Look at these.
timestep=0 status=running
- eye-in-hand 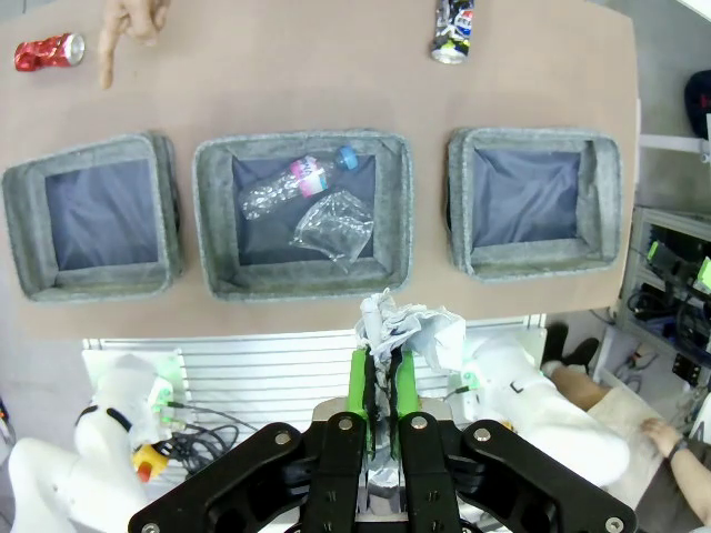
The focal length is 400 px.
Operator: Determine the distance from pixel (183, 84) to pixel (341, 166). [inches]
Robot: 10.5
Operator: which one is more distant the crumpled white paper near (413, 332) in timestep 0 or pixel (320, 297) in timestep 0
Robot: pixel (320, 297) in timestep 0
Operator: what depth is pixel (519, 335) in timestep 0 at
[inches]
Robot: 34.1
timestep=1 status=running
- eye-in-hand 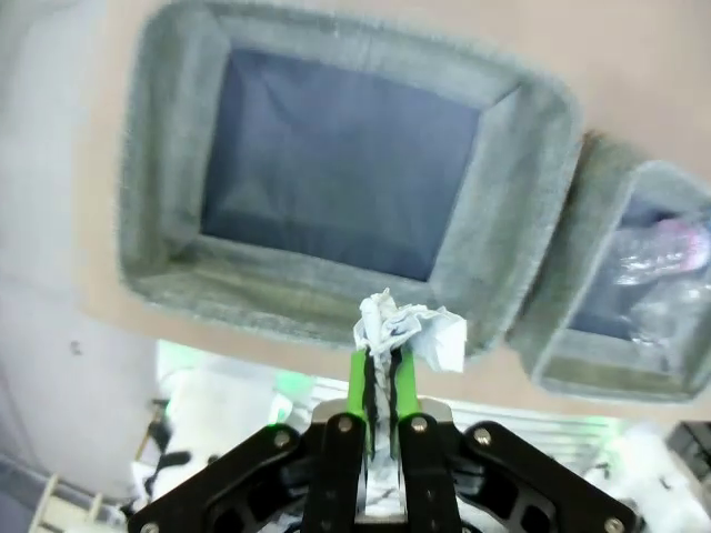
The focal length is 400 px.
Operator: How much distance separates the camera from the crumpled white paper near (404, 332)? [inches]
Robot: 5.1
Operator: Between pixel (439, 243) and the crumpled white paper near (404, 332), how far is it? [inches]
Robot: 8.5
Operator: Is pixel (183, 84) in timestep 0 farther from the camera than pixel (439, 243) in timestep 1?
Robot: yes
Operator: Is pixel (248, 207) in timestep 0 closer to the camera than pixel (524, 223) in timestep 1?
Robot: no
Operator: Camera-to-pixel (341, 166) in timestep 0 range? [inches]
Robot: 21.6
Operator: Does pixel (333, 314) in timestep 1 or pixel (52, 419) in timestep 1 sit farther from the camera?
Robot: pixel (52, 419) in timestep 1
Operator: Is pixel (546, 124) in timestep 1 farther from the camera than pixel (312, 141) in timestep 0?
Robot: no
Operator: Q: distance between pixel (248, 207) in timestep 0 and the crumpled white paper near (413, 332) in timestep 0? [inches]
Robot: 17.1
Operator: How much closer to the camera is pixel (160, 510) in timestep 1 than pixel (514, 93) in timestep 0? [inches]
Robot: 19.5
